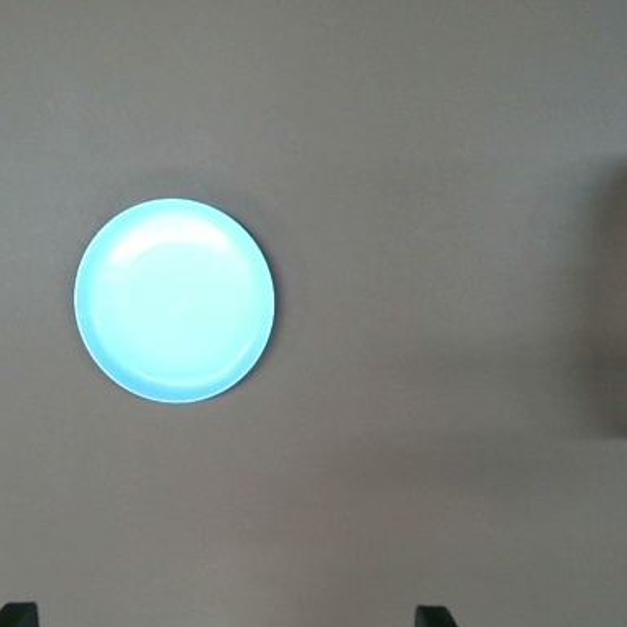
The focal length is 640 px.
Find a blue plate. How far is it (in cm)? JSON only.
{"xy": [174, 299], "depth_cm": 59.0}
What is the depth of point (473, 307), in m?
0.58
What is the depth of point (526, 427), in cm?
60.2
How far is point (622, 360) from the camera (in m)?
0.58
